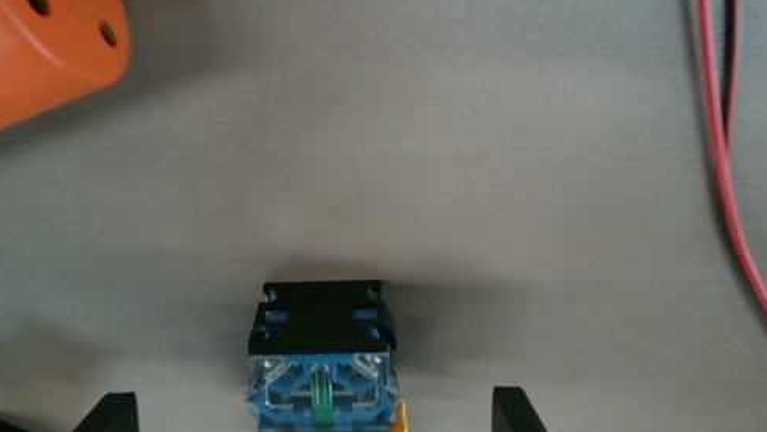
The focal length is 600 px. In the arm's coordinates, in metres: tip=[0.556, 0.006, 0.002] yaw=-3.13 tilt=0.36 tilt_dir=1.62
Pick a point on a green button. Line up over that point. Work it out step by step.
Green button: at (320, 407)
Spot straight below the gripper: (319, 402)
Gap right in the picture ≈ 0.001 m
Gap up in the picture ≈ 0.016 m
Picture right, in the arm's axes = (cos(yaw), sin(yaw)) = (cos(-3.13), sin(-3.13)) = (-1.000, -0.012)
Picture up, in the arm's axes = (-sin(yaw), cos(yaw)) = (0.012, -1.000)
Move = gap right · picture right + gap up · picture up = 0.001 · (-1.000, -0.012) + 0.016 · (0.012, -1.000) = (-0.001, -0.016) m
New position = tip + move = (0.556, 0.006) + (-0.001, -0.016) = (0.555, -0.010) m
Distance to move = √((-0.001)² + (-0.016)²) = 0.016 m
Lined up already (within 0.02 m)? 0.016 < 0.02, so yes
